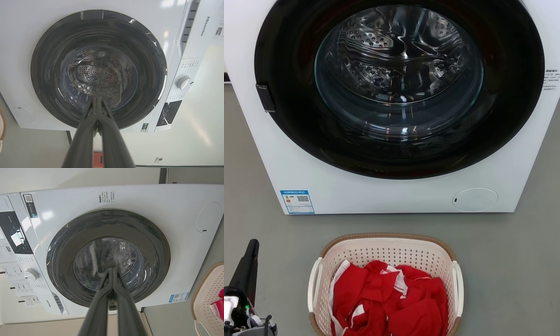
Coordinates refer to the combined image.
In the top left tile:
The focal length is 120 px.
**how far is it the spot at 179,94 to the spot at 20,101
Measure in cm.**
Just about 72.3 centimeters.

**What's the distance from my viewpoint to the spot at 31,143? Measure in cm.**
It's 77.7 centimeters away.

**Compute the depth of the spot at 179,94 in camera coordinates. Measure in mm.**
Close to 556 millimeters.

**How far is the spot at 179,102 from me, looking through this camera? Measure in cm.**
The depth is 56.6 centimeters.

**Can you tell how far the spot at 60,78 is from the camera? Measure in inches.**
Maybe 18.9 inches.

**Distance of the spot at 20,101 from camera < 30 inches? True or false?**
True

